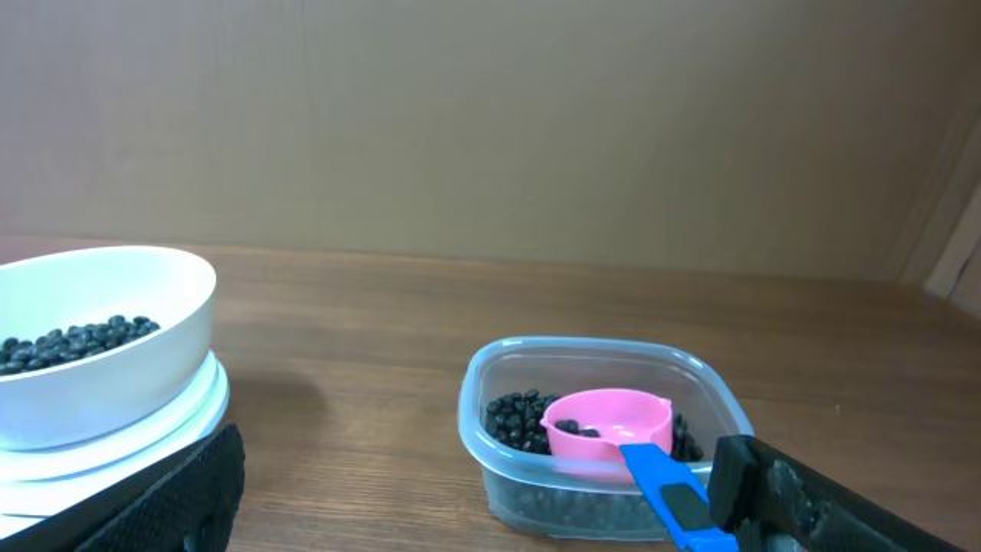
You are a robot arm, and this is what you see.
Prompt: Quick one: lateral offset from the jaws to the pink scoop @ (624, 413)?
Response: Right 8.9 centimetres

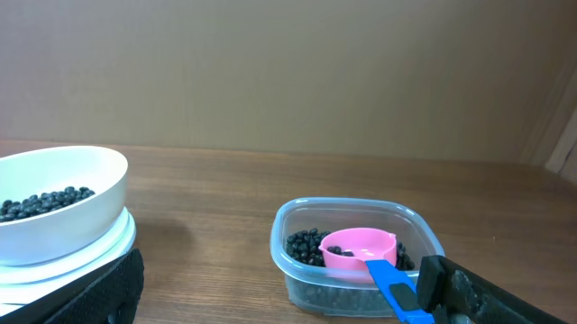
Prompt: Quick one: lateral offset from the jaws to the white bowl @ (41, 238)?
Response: Left 21.6 centimetres

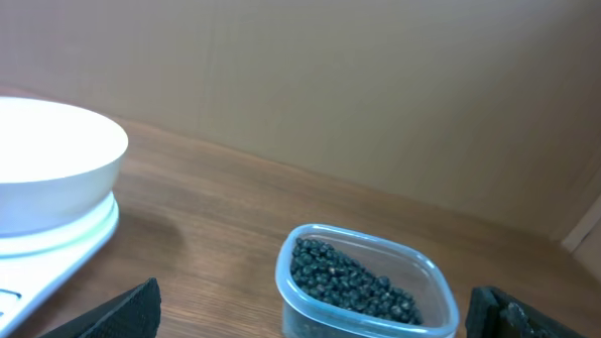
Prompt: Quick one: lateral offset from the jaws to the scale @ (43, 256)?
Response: Left 23.0 centimetres

